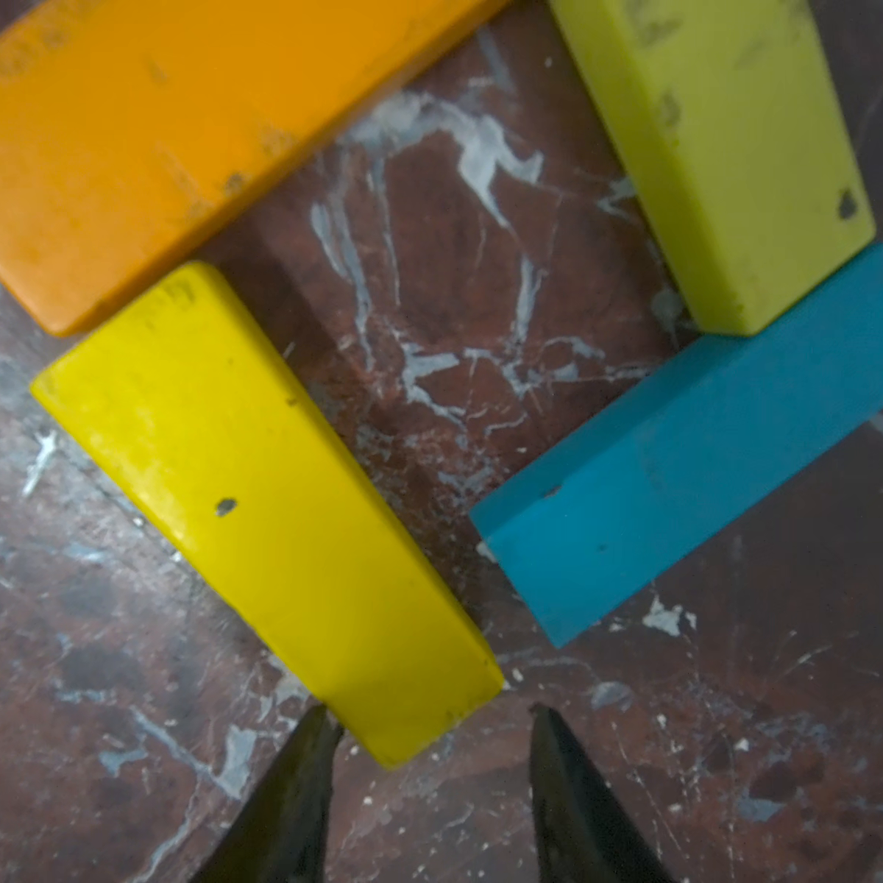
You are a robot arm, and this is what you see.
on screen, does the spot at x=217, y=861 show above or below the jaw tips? Below
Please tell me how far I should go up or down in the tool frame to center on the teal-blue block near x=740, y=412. 5.1 centimeters up
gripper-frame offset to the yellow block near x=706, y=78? 4.3 centimeters right; 10.1 centimeters up; 3.1 centimeters forward
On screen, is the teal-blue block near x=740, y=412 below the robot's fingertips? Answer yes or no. No
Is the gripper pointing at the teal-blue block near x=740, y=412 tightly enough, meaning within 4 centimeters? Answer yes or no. No
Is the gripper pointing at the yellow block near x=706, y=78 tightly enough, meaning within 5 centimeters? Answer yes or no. No
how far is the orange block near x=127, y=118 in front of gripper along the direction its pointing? 1.3 centimeters
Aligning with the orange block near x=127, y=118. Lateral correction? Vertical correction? 4.0 centimeters left; 9.4 centimeters up
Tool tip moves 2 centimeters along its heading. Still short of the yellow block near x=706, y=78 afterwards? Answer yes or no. Yes
